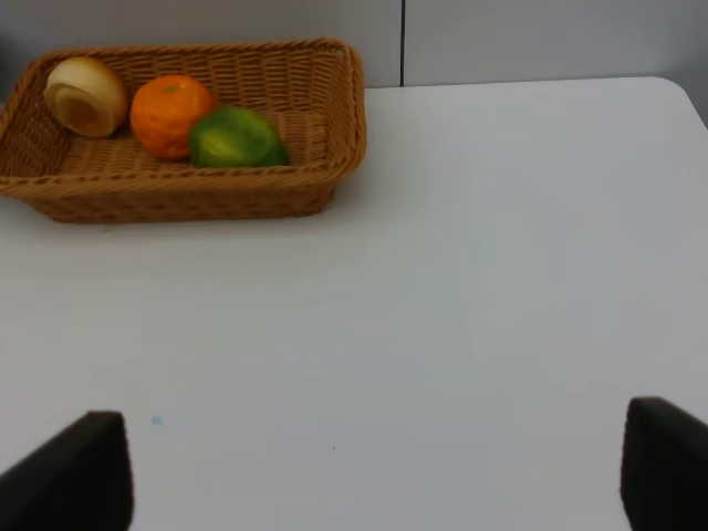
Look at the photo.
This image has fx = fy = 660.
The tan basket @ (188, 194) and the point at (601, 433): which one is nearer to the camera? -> the point at (601, 433)
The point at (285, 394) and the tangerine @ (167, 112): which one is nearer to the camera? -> the point at (285, 394)
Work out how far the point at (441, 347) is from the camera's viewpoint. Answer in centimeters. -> approx. 45.4 centimeters
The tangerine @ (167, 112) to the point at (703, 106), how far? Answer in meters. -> approx. 0.529 meters
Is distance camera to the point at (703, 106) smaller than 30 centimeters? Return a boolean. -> false
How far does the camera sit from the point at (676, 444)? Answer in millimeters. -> approx. 100 millimeters
